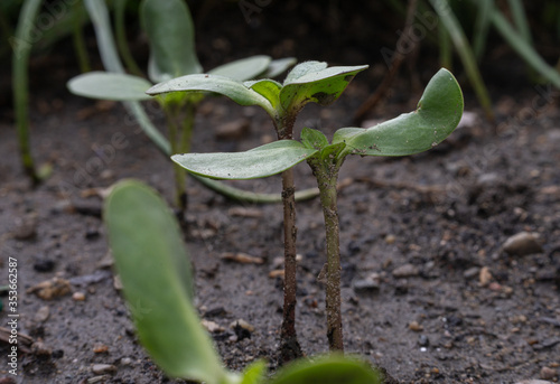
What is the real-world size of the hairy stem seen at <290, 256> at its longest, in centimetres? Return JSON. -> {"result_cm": 5.4}
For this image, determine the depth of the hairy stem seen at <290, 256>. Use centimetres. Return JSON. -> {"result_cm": 18.0}
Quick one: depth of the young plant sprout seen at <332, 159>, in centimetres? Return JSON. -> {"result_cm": 16.4}
